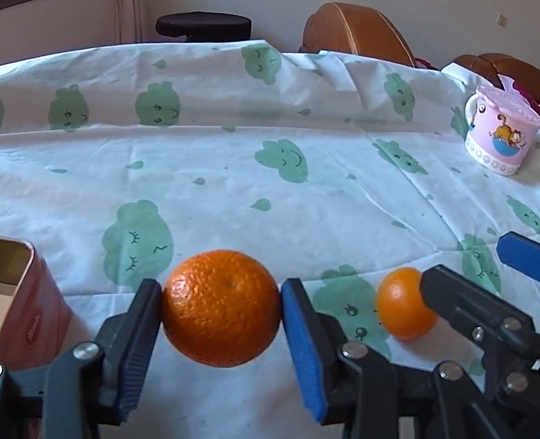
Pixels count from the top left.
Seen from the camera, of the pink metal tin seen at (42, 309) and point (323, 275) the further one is point (323, 275).
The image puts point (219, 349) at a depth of 104 mm.
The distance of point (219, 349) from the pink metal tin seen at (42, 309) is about 80 mm.
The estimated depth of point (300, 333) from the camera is 94 mm.
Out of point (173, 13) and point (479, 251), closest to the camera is point (479, 251).
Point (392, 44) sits 1126 mm from the camera.
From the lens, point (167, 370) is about 134 mm away.
